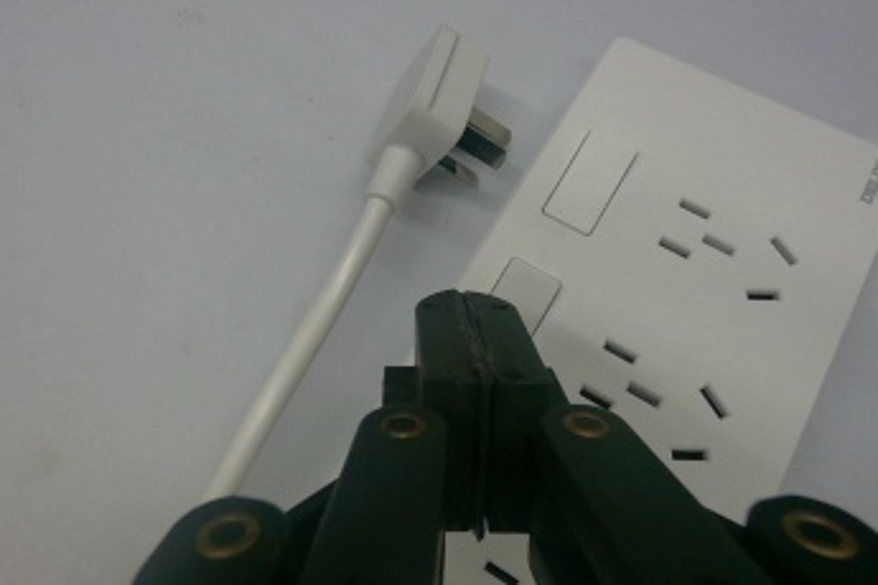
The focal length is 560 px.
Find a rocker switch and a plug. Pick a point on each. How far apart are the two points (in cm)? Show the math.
Rocker switch: pixel (528, 291), depth ≈ 13.6 cm
Plug: pixel (433, 108), depth ≈ 14.2 cm
Gap in the image plane ≈ 5.2 cm
Depth gap = 14.2 − 13.6 = 0.6 cm
Total distance = √(gap in the image plane² + depth gap²) = √(5.2² + 0.6²) = 5.2 cm
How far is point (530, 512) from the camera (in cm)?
7.7
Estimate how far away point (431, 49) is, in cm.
14.9
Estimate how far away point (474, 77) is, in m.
0.150
